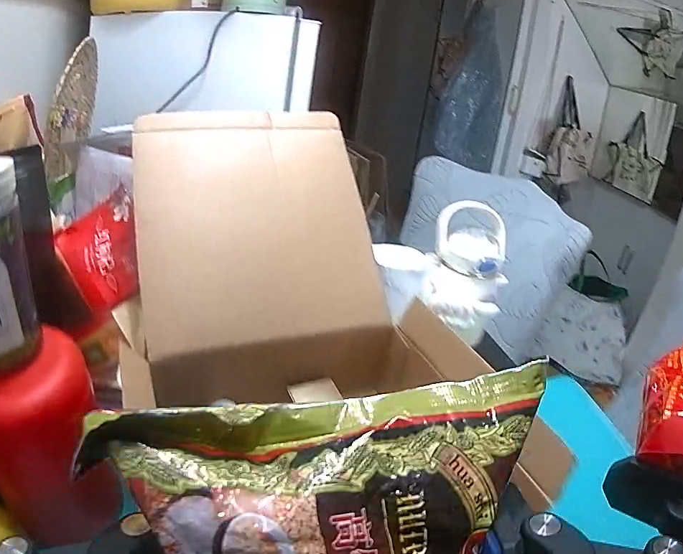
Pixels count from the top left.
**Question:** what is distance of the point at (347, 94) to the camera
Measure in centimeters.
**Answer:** 374 centimeters

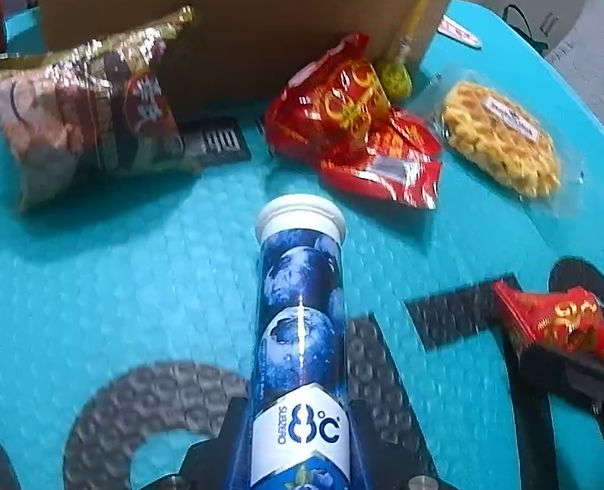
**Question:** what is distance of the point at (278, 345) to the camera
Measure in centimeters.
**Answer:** 11 centimeters

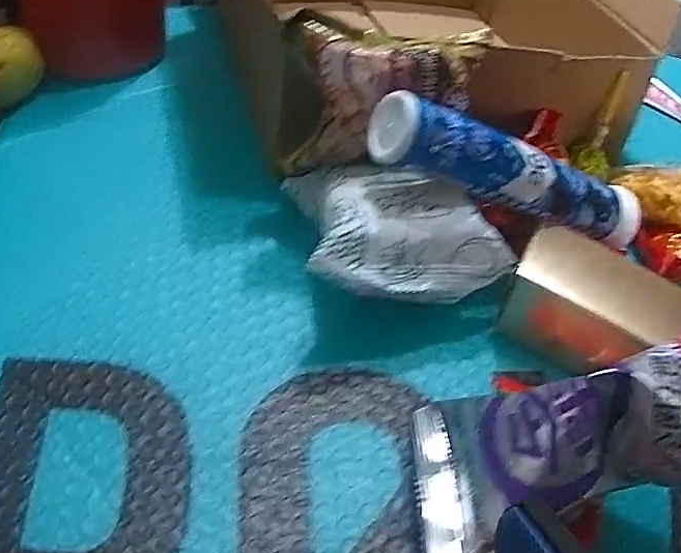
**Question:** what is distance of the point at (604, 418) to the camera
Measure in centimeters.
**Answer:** 17 centimeters

